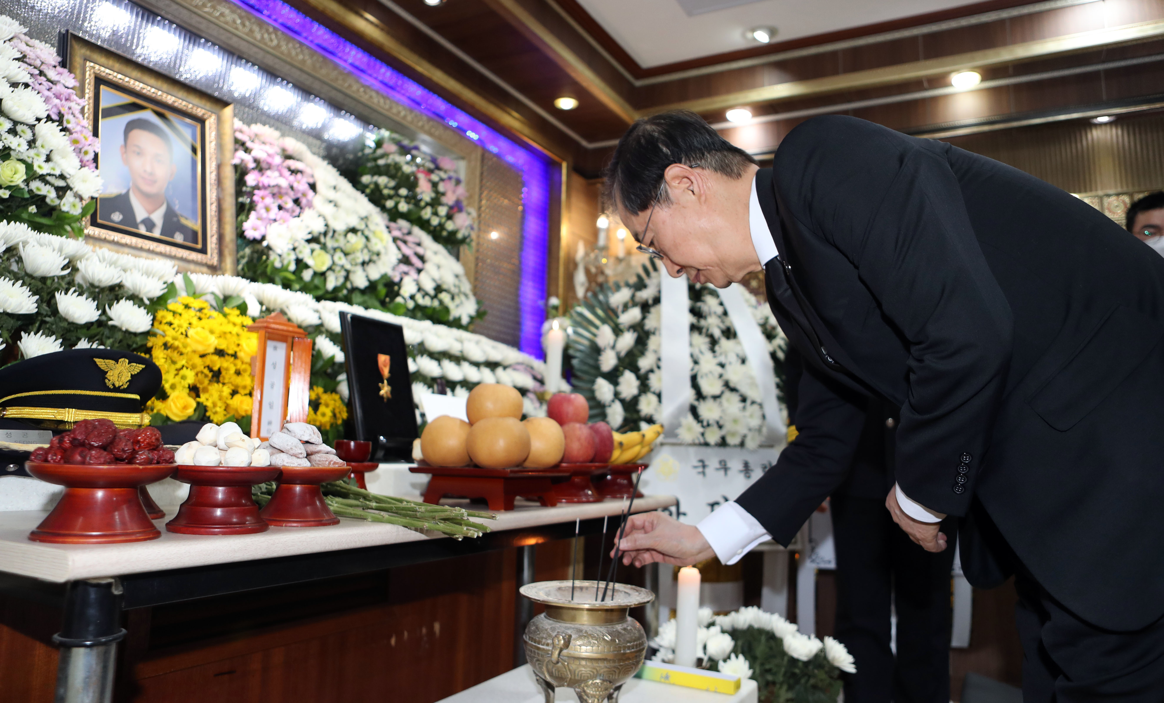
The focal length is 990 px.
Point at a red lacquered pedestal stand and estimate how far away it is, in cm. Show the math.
Location: (490, 484)
Endpoints: (409, 469), (568, 475)
Span in the image = √((568 - 409)² + (475 - 469)²) = 159 px
Physical span ≈ 27.5 cm
Distance from the camera = focal length · physical span / span in the image = 990 · 27.5 / 159 = 171.2 cm
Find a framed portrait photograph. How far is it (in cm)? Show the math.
Location: (157, 161)
Endpoints: (73, 35), (208, 270)
Span in the image = √((208 - 73)² + (270 - 35)²) = 271 px
Physical span ≈ 55.8 cm
Distance from the camera = focal length · physical span / span in the image = 990 · 55.8 / 271 = 203.8 cm
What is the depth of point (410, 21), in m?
2.88
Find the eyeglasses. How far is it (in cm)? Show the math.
Location: (647, 225)
Endpoints: (643, 253), (691, 164)
Span in the image = √((691 - 643)² + (253 - 164)²) = 101 px
Physical span ≈ 16.8 cm
Distance from the camera = focal length · physical span / span in the image = 990 · 16.8 / 101 = 164.7 cm
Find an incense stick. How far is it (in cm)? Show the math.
Location: (620, 537)
Endpoints: (603, 600), (640, 469)
Span in the image = √((640 - 603)² + (600 - 469)²) = 136 px
Physical span ≈ 20.5 cm
Distance from the camera = focal length · physical span / span in the image = 990 · 20.5 / 136 = 149.2 cm
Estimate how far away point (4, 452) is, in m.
1.34
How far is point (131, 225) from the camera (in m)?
1.97
